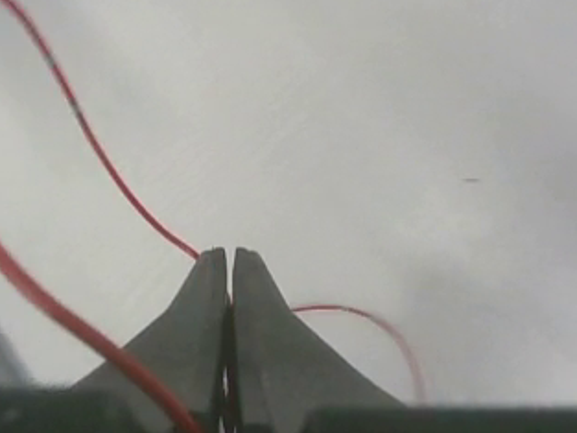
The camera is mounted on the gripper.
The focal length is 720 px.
distance camera to the surface at (323,330) = 14.3 in
d(the surface at (85,89), the surface at (347,249)) = 7.0 in
the surface at (124,166) depth estimate = 15.7 in
the surface at (511,301)-to-surface at (85,89) depth gap = 2.5 in
